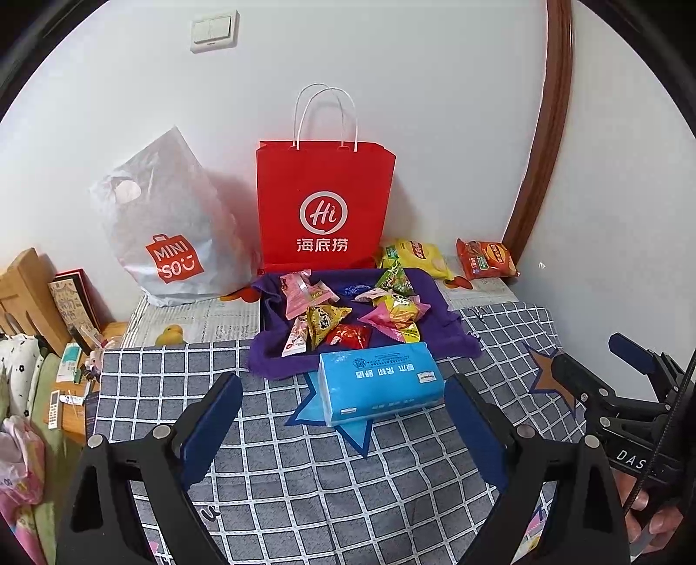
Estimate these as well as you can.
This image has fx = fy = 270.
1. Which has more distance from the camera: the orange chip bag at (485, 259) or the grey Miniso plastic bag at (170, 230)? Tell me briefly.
The orange chip bag is further away.
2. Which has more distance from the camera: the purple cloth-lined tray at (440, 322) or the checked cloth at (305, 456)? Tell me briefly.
The purple cloth-lined tray is further away.
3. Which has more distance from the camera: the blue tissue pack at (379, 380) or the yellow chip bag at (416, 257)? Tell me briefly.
The yellow chip bag is further away.
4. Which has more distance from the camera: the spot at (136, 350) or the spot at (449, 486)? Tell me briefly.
The spot at (136, 350) is further away.
